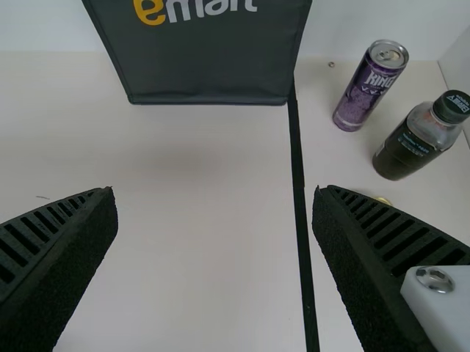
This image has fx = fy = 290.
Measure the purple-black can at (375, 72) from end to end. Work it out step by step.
Actual span ≈ 15.5 cm
Edges: (337, 125), (397, 43)
Apparent span = √((397 − 337)² + (125 − 43)²) = 102 px
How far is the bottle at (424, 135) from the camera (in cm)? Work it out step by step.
Actual span ≈ 6.5 cm
Edges: (404, 118), (443, 151)
Apparent span = √((443 − 404)² + (151 − 118)²) = 51 px
Depth = focal length × actual span / apparent span = 290 × 6.5 / 51 = 37.0 cm
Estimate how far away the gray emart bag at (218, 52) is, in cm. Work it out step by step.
Actual span ≈ 28.3 cm
Edges: (108, 52), (297, 52)
Apparent span = 297 − 108 = 189 px
Depth = focal length × actual span / apparent span = 290 × 28.3 / 189 = 43.4 cm
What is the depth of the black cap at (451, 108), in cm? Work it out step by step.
Actual span ≈ 4.1 cm
Edges: (451, 90), (451, 123)
Apparent span = 123 − 90 = 33 px
Depth = focal length × actual span / apparent span = 290 × 4.1 / 33 = 36.0 cm
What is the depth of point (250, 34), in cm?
40.3
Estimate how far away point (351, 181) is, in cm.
47.5
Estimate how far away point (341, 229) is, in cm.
8.8
